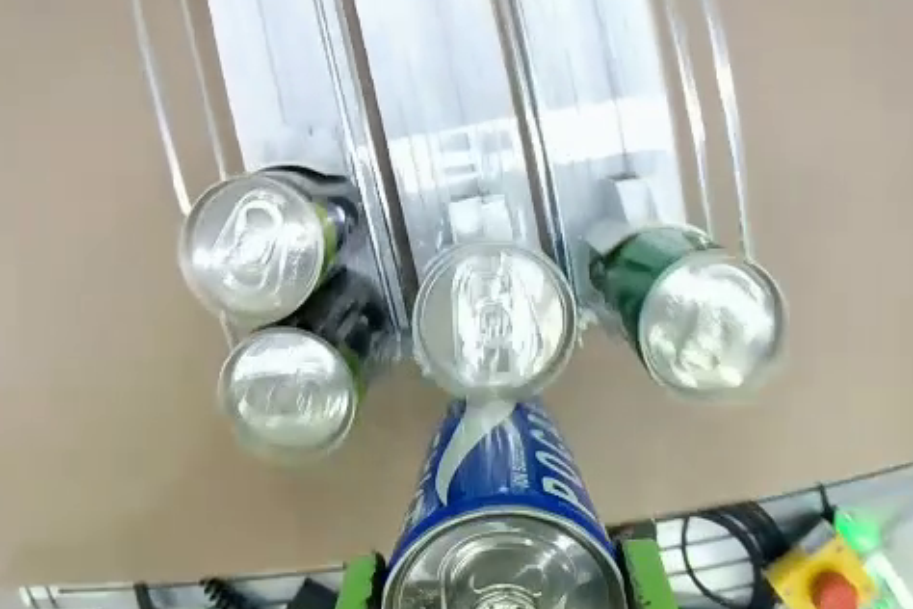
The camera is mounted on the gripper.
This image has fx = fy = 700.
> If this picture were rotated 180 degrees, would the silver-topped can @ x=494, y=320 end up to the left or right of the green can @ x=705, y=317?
right
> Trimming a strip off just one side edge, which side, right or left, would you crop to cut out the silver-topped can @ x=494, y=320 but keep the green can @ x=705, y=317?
left
